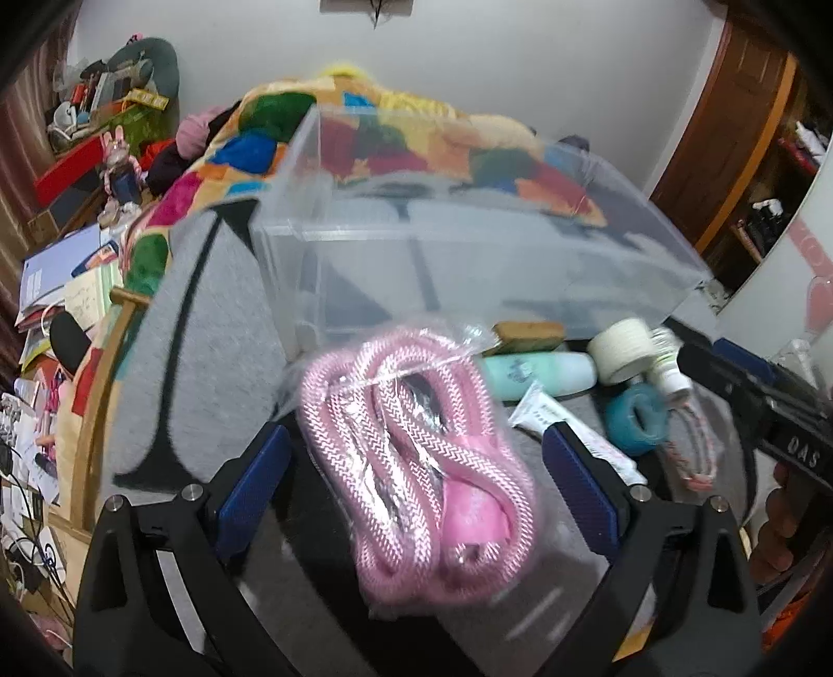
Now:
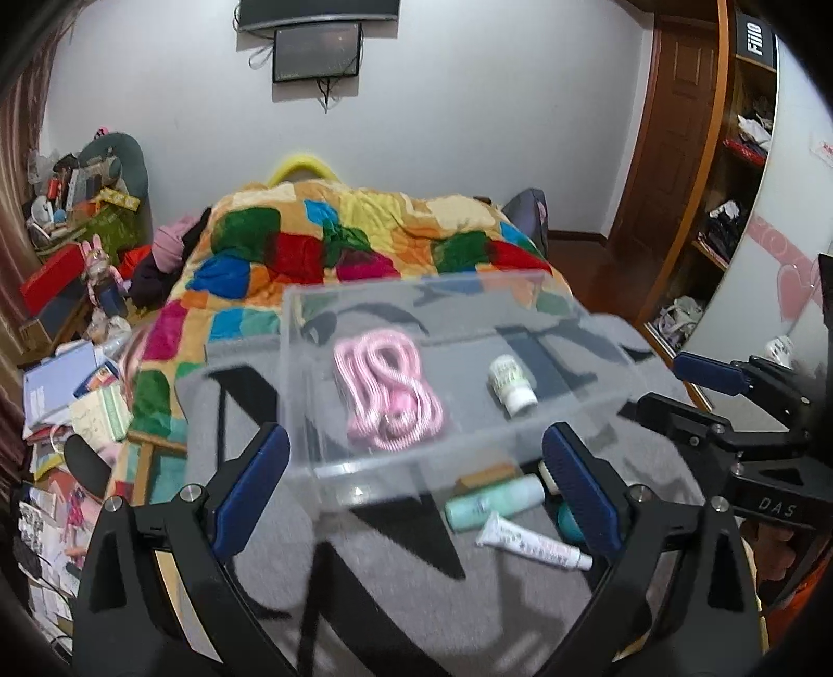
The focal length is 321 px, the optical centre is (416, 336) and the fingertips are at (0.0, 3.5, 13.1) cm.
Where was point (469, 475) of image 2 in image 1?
[509, 323]
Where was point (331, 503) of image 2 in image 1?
[317, 322]
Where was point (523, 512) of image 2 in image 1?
[568, 396]
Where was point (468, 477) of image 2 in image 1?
[507, 325]
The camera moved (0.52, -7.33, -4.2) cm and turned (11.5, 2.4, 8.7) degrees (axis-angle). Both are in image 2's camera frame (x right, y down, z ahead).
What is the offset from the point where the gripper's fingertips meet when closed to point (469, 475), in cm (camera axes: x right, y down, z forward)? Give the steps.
Same point in image 1: (509, 323)
Lens distortion: too large to triangulate
Depth ≈ 19.4 cm
Right of the camera ≈ 3.5 cm
Down from the camera ≈ 9.1 cm
Offset = (right, down, depth) - fingertips = (3.5, 9.1, 19.4) - (0.0, 3.5, 13.1) = (3.5, 5.6, 6.3) cm
Would the fingertips close on that exact spot? no
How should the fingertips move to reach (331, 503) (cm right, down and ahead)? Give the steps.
Same point in image 1: (317, 322)
Lens distortion: too large to triangulate
Depth ≈ 17.1 cm
Right of the camera ≈ -5.1 cm
Down from the camera ≈ 10.2 cm
Offset = (right, down, depth) - fingertips = (-5.1, 10.2, 17.1) - (0.0, 3.5, 13.1) = (-5.1, 6.7, 4.0) cm
Would the fingertips close on that exact spot? no
